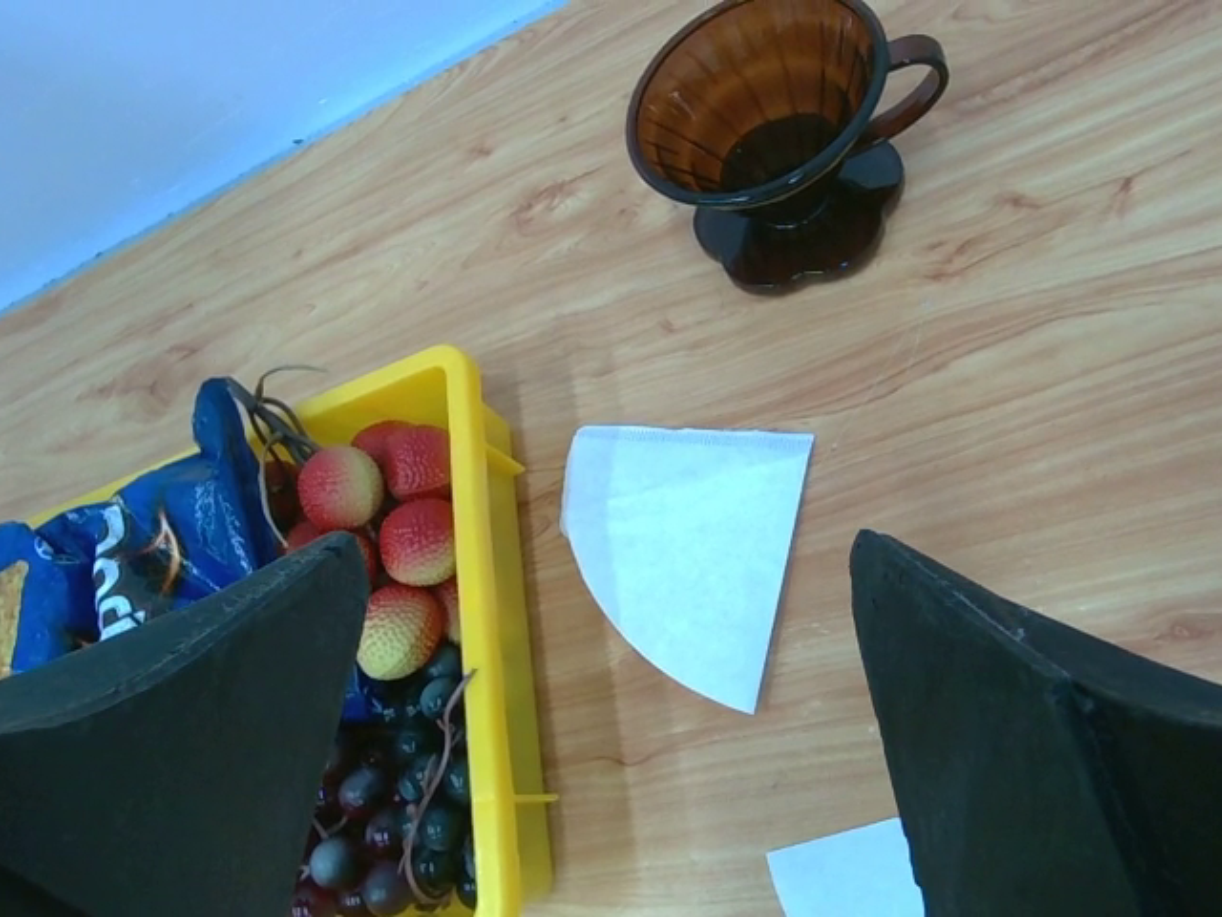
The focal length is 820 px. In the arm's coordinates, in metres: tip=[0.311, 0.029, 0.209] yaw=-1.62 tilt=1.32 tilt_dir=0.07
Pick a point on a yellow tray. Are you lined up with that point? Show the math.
Yellow tray: pixel (422, 390)
Spot straight below the gripper: (818, 692)
Gap right in the picture ~ -0.158 m
Gap up in the picture ~ 0.139 m
Picture right, in the arm's axes = (cos(yaw), sin(yaw)) = (cos(-1.62), sin(-1.62)) = (-0.049, -0.999)
Picture up, in the arm's axes = (-sin(yaw), cos(yaw)) = (0.999, -0.049)
Move = gap right * picture right + gap up * picture up = -0.158 * (-0.049, -0.999) + 0.139 * (0.999, -0.049) = (0.147, 0.151) m
Goal = tip + move = (0.311, 0.029) + (0.147, 0.151) = (0.458, 0.180) m
Distance to move = sqrt(0.147**2 + 0.151**2) = 0.211 m
Lined up (within 0.02 m)? 0.211 >= 0.02, so no
